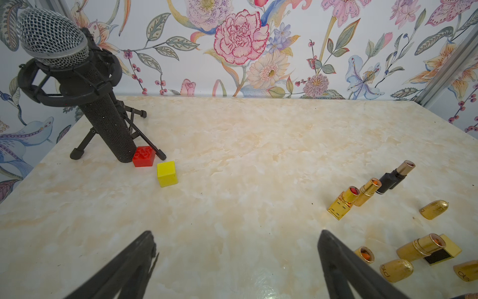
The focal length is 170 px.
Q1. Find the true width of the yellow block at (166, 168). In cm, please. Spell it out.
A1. Three centimetres

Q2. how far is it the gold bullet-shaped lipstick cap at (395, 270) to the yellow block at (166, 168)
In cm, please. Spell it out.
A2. Thirty-five centimetres

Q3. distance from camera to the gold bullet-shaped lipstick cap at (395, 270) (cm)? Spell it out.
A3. Twenty-one centimetres

